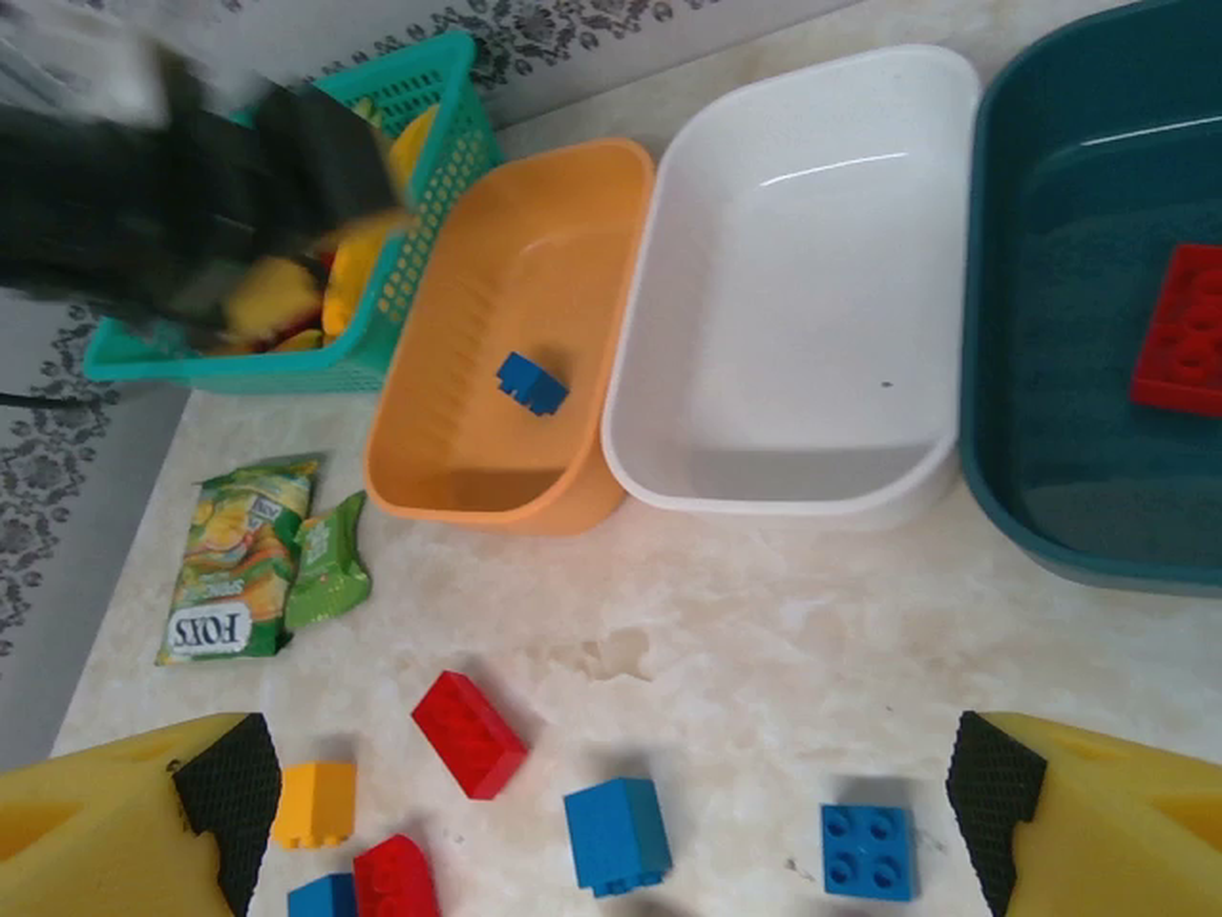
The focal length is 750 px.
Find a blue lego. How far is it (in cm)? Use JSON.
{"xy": [617, 831], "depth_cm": 31.8}
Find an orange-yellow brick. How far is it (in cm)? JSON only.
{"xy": [316, 812], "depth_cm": 40.7}
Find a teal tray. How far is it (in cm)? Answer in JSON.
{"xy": [426, 75], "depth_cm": 53.8}
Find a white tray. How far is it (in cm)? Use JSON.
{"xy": [787, 377], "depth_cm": 39.7}
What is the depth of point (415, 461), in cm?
47.4
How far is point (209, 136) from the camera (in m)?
0.249
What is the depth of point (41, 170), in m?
0.223
